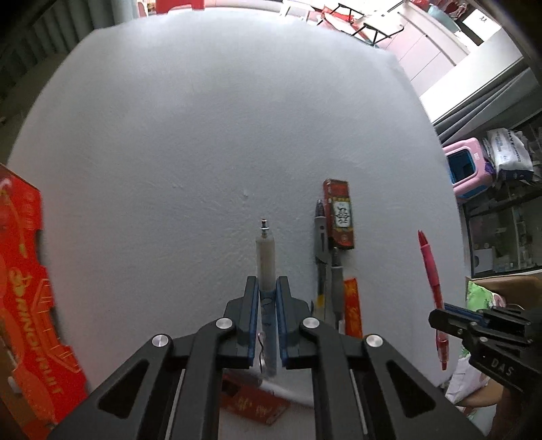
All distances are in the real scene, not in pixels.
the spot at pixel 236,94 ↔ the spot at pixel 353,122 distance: 7 in.
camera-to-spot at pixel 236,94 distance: 9 in.
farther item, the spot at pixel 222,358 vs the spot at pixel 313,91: The spot at pixel 313,91.
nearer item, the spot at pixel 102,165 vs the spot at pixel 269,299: The spot at pixel 269,299.
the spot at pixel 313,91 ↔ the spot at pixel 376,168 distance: 6 in.
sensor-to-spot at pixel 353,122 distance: 11 in.
